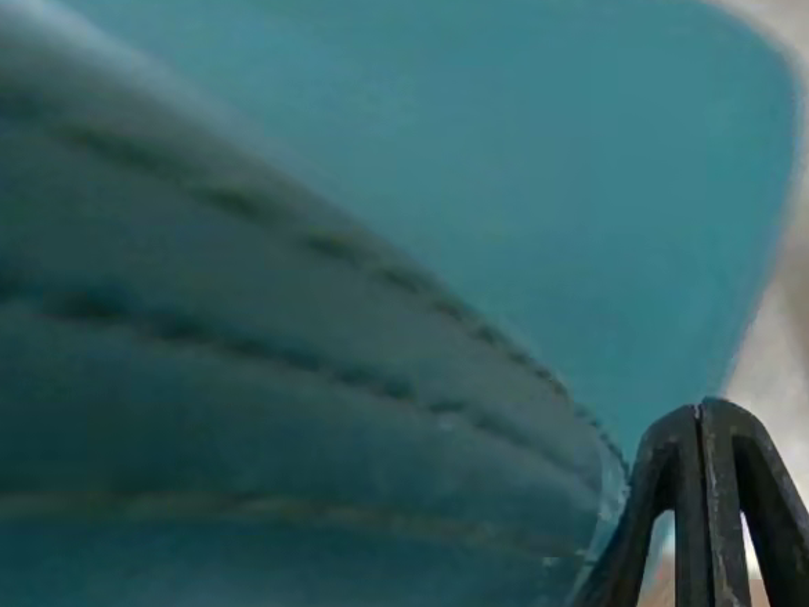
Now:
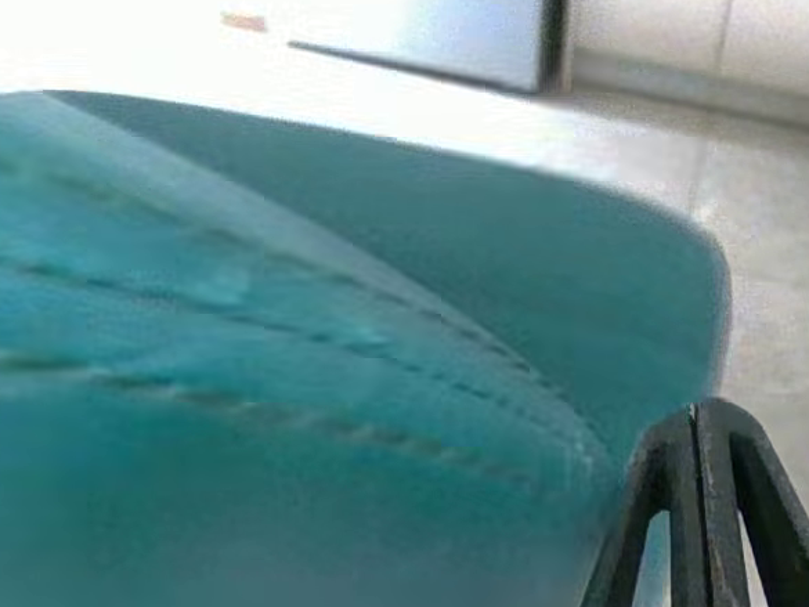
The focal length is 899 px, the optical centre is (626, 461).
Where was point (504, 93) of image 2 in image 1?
out of view
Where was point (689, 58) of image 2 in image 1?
out of view
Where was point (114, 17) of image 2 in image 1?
out of view
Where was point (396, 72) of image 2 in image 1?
out of view
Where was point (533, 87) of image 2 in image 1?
out of view
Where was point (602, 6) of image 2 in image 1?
out of view
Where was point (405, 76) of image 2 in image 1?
out of view
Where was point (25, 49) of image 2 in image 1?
out of view
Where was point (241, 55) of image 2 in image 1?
out of view
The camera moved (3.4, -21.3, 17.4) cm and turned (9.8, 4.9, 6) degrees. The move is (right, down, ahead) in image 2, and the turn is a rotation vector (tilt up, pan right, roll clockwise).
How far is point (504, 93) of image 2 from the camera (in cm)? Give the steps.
In image 1: out of view, so can't triangulate
Depth ≈ 196.6 cm
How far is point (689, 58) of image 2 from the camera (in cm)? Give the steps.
In image 1: out of view, so can't triangulate
Depth ≈ 195.5 cm
